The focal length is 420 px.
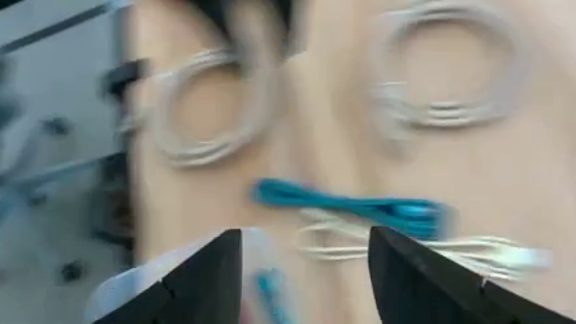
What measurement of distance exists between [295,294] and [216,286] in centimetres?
29.0

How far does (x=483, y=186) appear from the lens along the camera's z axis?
1.140 ft

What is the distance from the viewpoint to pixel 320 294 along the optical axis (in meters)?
0.34

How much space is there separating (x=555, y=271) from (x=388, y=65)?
0.22 m

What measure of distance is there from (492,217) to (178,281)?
31.9cm

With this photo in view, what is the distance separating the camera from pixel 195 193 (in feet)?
1.35

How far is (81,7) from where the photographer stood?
1.98 meters

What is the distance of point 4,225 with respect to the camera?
4.951 ft

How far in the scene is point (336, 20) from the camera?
0.46 m

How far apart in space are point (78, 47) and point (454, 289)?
2112mm

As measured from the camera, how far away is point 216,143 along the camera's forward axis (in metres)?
0.42

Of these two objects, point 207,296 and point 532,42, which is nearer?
point 207,296

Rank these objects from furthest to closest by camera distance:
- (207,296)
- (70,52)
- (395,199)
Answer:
1. (70,52)
2. (395,199)
3. (207,296)

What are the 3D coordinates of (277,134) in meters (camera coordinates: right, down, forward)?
(-0.011, -0.027, 0.416)

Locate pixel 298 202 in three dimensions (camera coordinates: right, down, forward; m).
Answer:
(0.009, 0.036, 0.371)

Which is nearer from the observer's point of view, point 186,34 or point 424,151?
point 424,151

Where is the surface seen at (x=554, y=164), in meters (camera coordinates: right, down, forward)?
(0.208, 0.002, 0.341)

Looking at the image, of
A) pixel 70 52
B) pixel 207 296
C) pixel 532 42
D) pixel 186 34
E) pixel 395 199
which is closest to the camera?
pixel 207 296

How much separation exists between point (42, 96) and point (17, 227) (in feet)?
1.99

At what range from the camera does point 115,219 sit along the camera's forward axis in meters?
0.38

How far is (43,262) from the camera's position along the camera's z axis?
4.577 feet

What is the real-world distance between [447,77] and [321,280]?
0.22m

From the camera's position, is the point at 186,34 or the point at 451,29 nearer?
the point at 451,29
